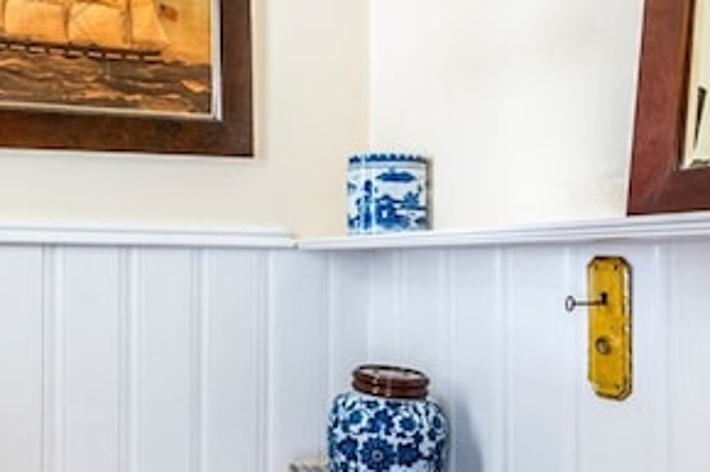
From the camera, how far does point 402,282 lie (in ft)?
4.45

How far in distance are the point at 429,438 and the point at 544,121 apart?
510mm

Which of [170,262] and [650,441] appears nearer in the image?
[650,441]

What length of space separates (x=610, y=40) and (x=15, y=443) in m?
1.10

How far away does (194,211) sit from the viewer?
1297mm

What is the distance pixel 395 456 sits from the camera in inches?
43.0

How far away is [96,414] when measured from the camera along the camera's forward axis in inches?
46.5

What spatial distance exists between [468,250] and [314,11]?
0.59 m

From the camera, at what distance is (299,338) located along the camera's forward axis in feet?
4.52

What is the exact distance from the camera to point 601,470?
985mm

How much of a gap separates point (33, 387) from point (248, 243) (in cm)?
46

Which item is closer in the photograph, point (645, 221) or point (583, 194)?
point (645, 221)

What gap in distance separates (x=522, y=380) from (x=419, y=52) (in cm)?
63

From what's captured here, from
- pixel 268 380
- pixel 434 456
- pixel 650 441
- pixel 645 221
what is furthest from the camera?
pixel 268 380

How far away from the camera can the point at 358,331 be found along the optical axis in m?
1.44

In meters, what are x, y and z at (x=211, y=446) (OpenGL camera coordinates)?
(-0.27, -0.39, -1.28)

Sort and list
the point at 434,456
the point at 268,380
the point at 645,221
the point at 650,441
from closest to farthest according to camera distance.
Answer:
1. the point at 645,221
2. the point at 650,441
3. the point at 434,456
4. the point at 268,380

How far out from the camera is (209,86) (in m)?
1.31

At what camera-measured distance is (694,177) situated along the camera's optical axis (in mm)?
845

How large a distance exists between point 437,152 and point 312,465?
630 millimetres

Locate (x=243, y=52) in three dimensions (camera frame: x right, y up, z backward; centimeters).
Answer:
(-22, 34, -134)

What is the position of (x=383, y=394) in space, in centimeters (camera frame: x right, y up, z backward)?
(4, -25, -112)

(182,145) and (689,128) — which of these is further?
(182,145)
